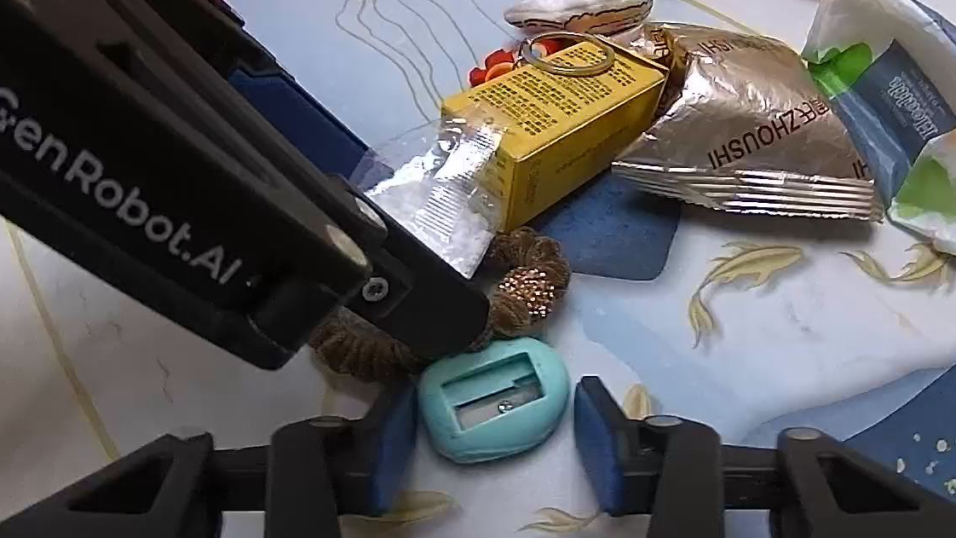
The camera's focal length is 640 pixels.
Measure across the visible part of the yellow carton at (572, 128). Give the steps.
Physical size ≈ 3.4 cm
Endpoints: (543, 70), (595, 174)
Size in the image = sqrt((595 - 543)^2 + (174 - 70)^2) = 116 px
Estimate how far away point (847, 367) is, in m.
0.156
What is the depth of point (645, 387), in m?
0.160
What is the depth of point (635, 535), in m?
0.139
